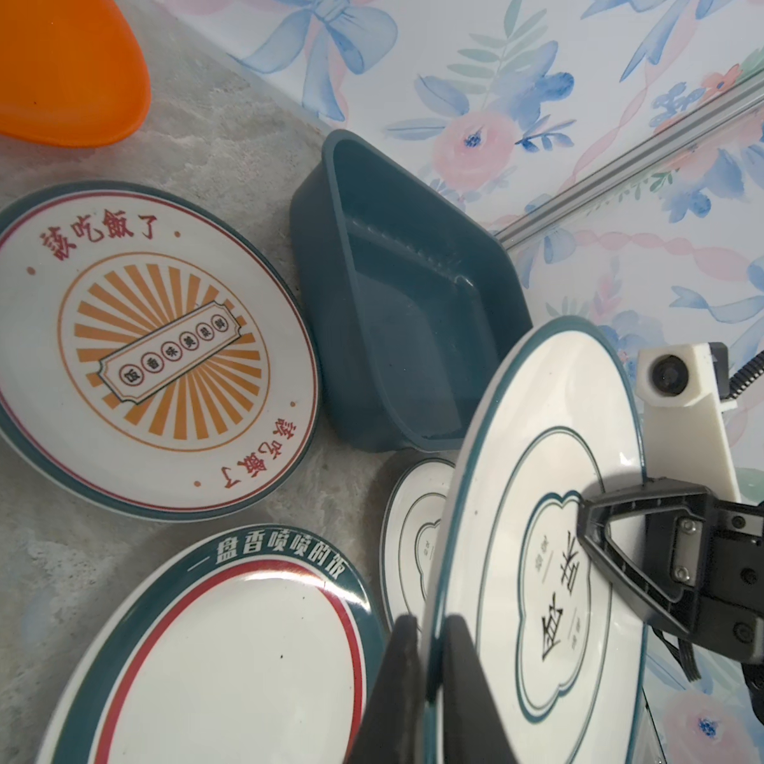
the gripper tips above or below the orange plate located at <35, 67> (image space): below
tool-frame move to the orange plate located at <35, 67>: 22 centimeters left, then 13 centimeters up, then 22 centimeters forward
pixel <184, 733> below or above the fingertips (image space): below
